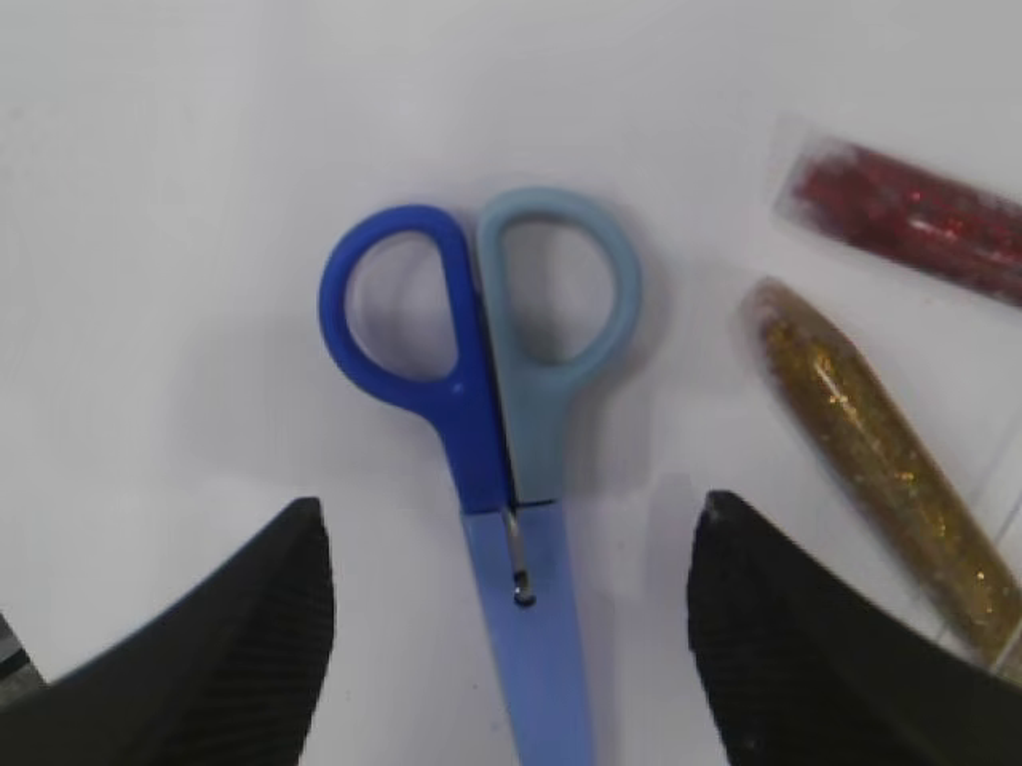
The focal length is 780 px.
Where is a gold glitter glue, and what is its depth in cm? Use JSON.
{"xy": [879, 463], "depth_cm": 12.8}
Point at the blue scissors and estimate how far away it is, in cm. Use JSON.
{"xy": [487, 415], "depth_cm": 13.5}
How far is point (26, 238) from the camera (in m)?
0.139
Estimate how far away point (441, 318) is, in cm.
13.8
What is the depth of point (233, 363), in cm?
14.3
